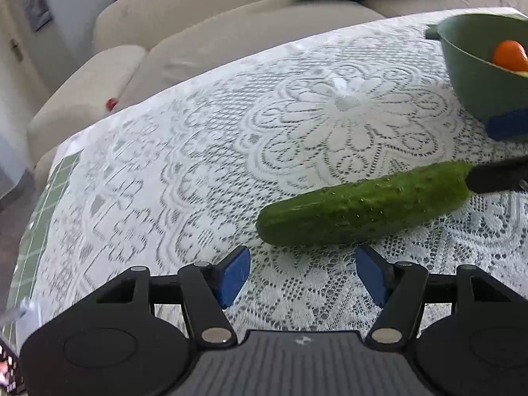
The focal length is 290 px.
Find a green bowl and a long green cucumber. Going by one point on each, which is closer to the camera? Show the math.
Green bowl: pixel (487, 90), depth: about 20.1 cm
Long green cucumber: pixel (349, 213), depth: about 17.4 cm
Comparison: 17.4 < 20.1
Closer: long green cucumber
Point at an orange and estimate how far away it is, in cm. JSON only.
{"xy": [509, 54], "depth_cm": 21.6}
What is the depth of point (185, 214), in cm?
25.5
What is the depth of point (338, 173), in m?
0.251
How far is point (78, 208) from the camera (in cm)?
30.9
